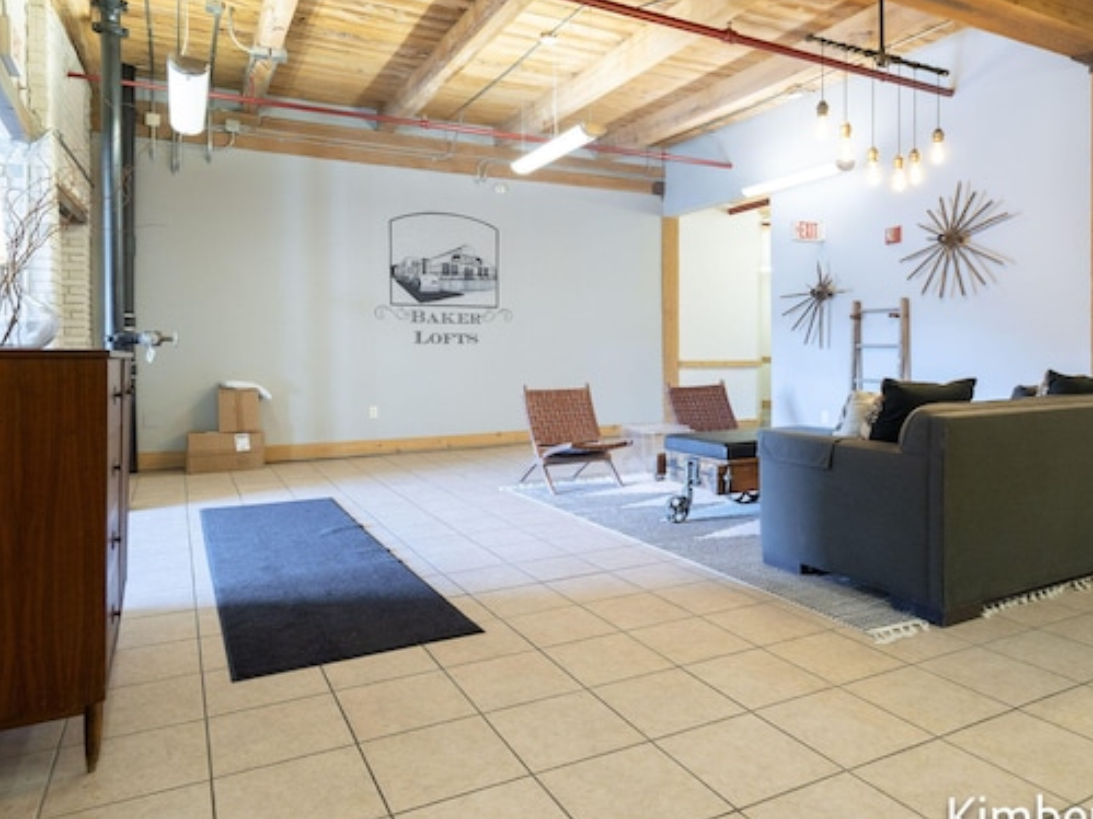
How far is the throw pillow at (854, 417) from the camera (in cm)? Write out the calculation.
Opposite edges: (867, 390), (850, 437)
Physical span ~ 23.2 cm
Span in the image = sqrt((867 - 850)**2 + (437 - 390)**2) = 50 px
Focal length ~ 780 px
Depth = focal length * physical span / span in the image = 780 * 23.2 / 50 = 361.9 cm
